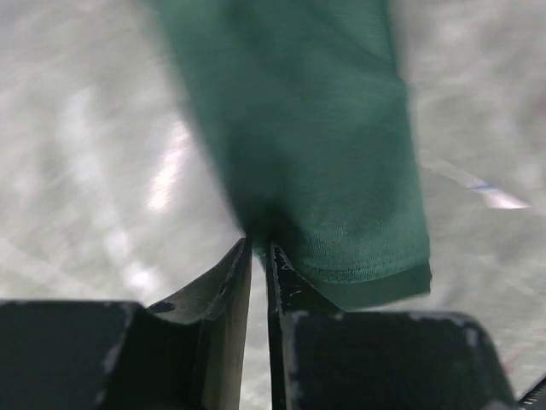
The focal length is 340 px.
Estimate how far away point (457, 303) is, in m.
0.19
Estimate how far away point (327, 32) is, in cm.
12.7
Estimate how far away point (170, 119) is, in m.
0.14
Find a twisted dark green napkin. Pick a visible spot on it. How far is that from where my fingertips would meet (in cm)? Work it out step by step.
Where the fingertips would meet: pixel (258, 247), depth ≈ 14.9 cm
Twisted dark green napkin: pixel (294, 85), depth ≈ 13.5 cm
Forward = object depth - fingertip depth = 13.5 - 14.9 = -1.4 cm
Right of the fingertips ≈ 1.5 cm
Down from the fingertips ≈ -6.7 cm
Distance = √(forward² + right² + down²) = √((-1.4)² + 1.5² + (-6.7)²) = 7.0 cm
